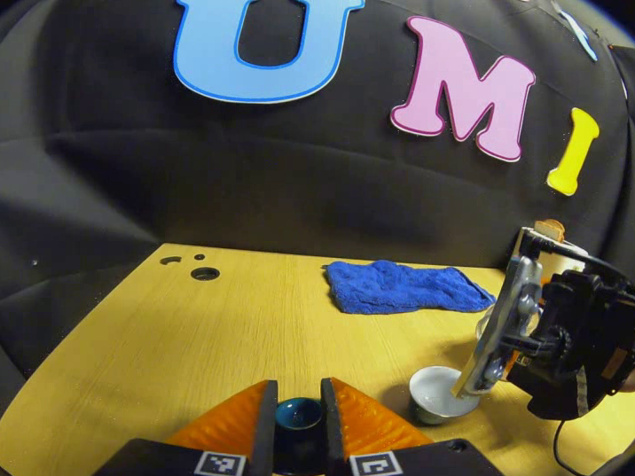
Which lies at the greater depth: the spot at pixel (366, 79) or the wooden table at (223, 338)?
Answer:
the spot at pixel (366, 79)
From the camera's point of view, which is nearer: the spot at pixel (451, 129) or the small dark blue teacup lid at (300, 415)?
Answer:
the small dark blue teacup lid at (300, 415)
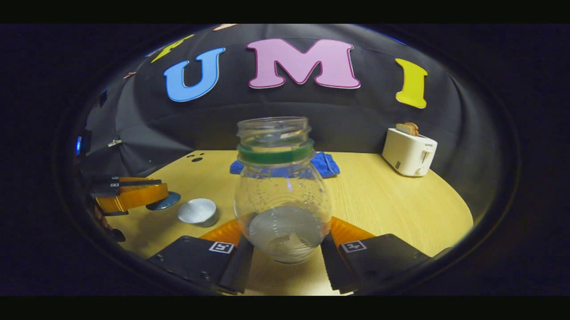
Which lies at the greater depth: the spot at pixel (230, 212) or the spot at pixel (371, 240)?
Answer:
the spot at pixel (230, 212)
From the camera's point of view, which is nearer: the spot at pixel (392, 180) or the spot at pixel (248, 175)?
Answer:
the spot at pixel (248, 175)
